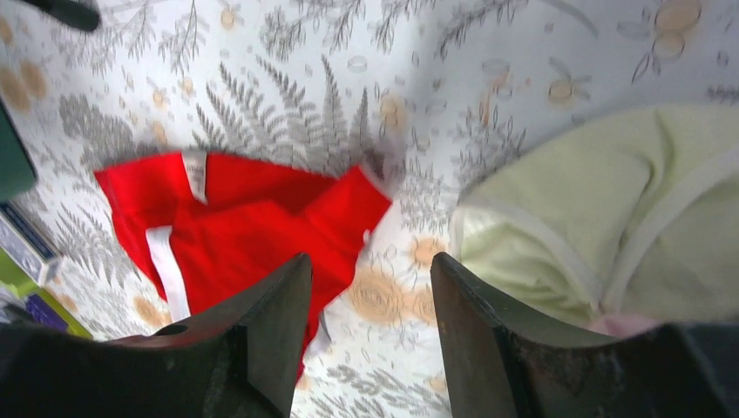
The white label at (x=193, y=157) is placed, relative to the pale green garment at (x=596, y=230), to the left in this shot.
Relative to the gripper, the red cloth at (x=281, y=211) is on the left.
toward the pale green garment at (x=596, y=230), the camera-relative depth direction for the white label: closer
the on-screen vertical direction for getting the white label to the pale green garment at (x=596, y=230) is down
